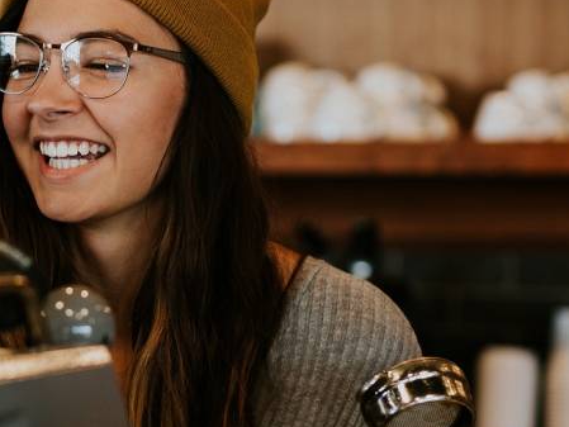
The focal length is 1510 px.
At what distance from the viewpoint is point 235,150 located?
1450mm

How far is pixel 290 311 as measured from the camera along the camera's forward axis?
1.38m

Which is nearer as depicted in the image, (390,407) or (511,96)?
(390,407)

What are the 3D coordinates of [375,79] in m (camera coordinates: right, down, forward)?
(0.15, -0.22, 2.47)

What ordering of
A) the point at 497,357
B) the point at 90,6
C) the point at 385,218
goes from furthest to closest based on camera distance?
1. the point at 385,218
2. the point at 497,357
3. the point at 90,6

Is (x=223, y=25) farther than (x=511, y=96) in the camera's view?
No

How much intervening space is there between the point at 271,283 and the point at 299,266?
5cm

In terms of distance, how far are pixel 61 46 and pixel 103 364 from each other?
630 mm

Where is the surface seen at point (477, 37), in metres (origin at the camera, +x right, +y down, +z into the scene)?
(0.33, -0.31, 2.68)

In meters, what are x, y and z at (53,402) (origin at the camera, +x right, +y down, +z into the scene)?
(-0.11, 0.09, 0.68)

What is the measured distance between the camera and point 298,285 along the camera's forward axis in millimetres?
1402

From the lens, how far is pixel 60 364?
0.69 m

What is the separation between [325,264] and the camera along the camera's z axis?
148 cm

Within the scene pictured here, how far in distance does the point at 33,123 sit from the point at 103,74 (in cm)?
8

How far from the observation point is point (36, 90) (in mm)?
1321

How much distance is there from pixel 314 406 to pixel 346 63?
1.46 metres

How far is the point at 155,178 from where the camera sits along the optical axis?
4.61 ft

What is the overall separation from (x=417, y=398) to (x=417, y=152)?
5.35ft

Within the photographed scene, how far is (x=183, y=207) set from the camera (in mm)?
1404

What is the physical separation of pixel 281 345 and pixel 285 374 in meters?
0.03

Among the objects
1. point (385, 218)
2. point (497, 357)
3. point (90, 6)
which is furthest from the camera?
point (385, 218)

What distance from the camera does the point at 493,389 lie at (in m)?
2.35
